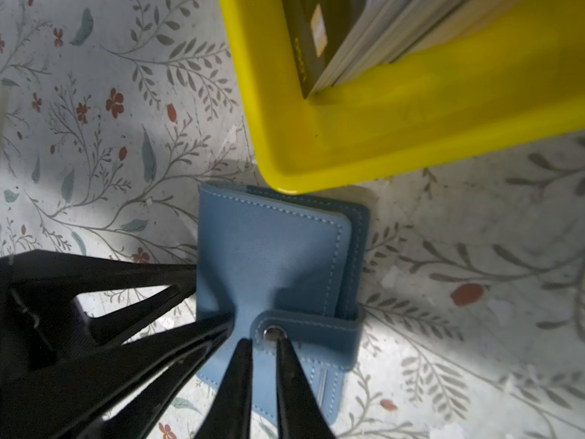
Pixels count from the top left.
**Question:** State the distance between the gripper fingertips and the yellow tray at x=541, y=77. Measure in centimetres. Number only.
**Answer:** 12.2

